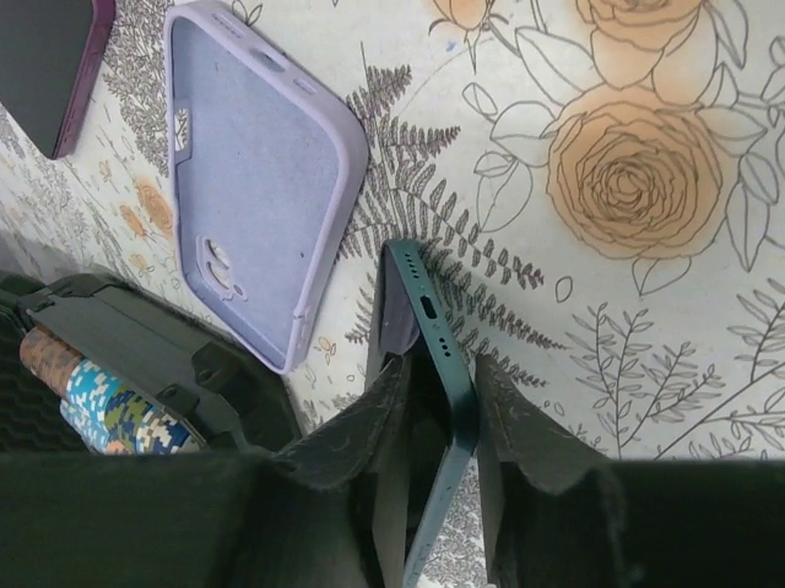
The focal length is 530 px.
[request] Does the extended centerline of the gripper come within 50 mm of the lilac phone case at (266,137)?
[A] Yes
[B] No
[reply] [B]
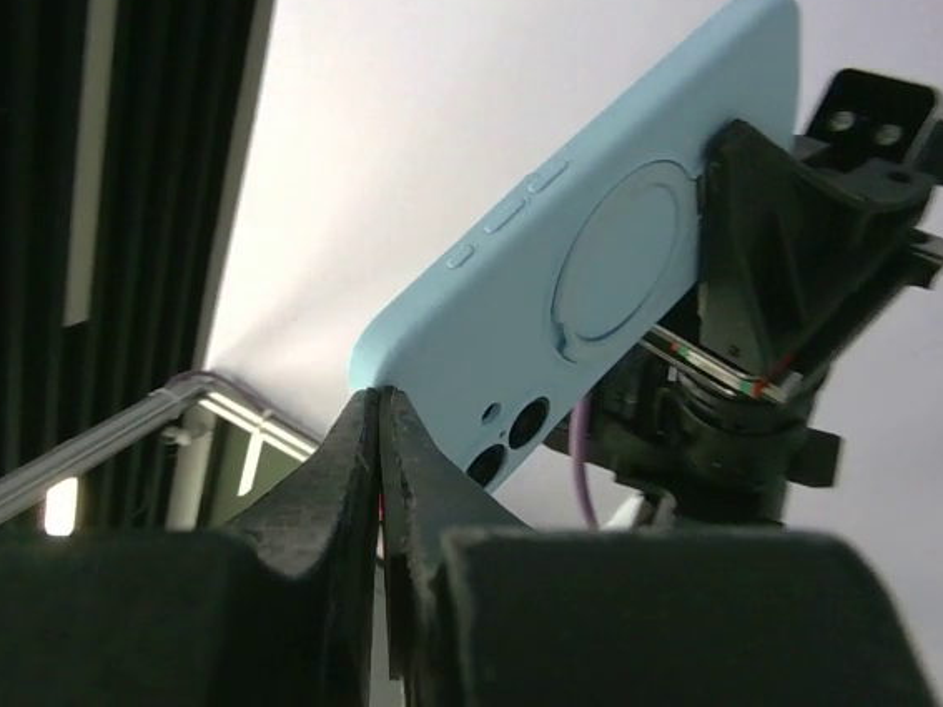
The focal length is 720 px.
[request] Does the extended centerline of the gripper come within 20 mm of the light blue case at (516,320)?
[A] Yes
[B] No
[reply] [B]
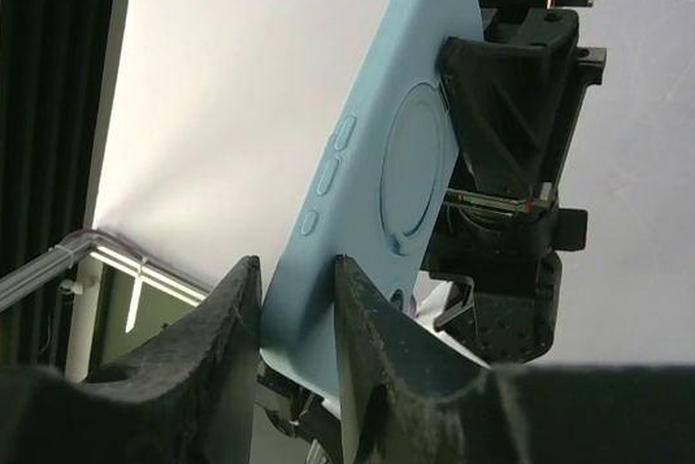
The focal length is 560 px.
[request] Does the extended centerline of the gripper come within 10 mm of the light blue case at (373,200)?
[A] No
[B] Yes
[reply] [A]
